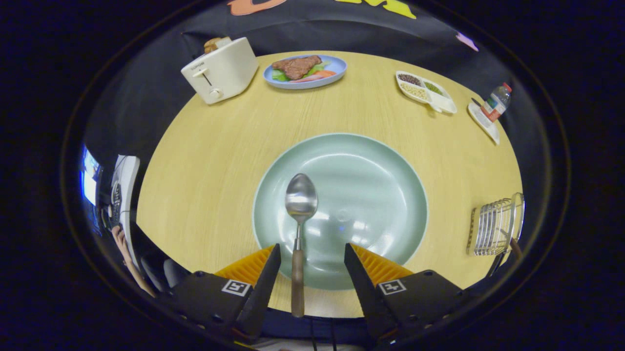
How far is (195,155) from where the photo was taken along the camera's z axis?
24.5 cm

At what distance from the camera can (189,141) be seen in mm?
262

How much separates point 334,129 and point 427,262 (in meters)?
0.277

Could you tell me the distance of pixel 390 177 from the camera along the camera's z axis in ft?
0.628

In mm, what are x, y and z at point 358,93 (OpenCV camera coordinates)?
(86, -208, 274)

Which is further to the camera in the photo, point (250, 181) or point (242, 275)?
point (250, 181)

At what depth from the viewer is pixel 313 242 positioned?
0.174 meters

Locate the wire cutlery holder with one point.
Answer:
[494,226]

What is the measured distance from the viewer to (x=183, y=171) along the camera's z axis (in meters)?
0.234

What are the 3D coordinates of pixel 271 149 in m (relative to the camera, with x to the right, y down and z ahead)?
(-0.071, -0.053, 0.232)

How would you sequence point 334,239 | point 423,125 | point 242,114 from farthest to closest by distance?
point 242,114, point 423,125, point 334,239

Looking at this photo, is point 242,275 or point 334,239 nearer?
point 242,275

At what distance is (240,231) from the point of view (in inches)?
7.36

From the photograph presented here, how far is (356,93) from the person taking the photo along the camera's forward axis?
274mm

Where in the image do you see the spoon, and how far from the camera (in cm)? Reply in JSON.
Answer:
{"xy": [301, 214], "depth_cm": 18.1}

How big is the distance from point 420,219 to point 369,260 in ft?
0.319

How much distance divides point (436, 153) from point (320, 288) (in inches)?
11.30

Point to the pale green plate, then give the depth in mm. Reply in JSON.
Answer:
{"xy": [381, 161], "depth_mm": 197}

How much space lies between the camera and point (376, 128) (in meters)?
0.235

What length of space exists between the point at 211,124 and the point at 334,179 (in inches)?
12.08
